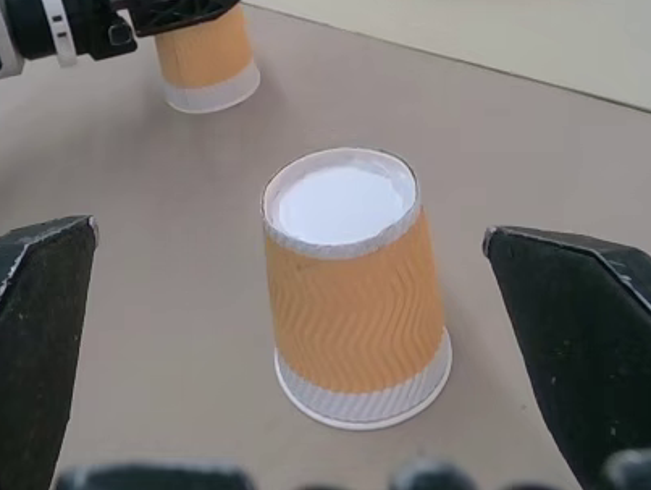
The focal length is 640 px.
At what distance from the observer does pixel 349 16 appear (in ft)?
1.631

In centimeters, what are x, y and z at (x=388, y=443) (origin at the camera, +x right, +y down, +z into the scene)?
(2.2, 7.0, 23.8)

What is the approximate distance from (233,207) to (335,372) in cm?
14.1

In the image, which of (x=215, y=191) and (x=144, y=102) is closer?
(x=215, y=191)

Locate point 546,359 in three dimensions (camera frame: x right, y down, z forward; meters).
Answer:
(0.029, 0.015, 0.091)

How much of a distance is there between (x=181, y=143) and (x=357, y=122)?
0.368 ft

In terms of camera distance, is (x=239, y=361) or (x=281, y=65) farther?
(x=281, y=65)

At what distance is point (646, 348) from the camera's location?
72 mm

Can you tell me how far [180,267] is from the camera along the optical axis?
1.034ft

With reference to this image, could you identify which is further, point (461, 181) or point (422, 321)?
point (461, 181)

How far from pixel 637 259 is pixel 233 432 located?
196 mm

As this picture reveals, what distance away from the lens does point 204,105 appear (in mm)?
424

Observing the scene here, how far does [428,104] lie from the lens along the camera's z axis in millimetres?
397

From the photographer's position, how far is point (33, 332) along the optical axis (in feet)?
0.228

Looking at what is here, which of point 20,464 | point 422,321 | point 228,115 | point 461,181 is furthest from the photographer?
point 228,115

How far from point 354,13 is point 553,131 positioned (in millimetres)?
211

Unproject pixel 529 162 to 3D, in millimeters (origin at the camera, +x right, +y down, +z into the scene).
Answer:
(104, -44, 343)

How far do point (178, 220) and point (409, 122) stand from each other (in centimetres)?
14.9

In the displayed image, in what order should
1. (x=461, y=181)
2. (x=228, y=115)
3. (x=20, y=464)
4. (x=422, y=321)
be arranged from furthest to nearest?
(x=228, y=115), (x=461, y=181), (x=422, y=321), (x=20, y=464)

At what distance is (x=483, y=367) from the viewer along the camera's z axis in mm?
257

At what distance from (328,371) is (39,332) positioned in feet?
0.556

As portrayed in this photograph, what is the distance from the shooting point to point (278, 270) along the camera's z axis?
0.221m

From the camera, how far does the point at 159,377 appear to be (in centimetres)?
26.9
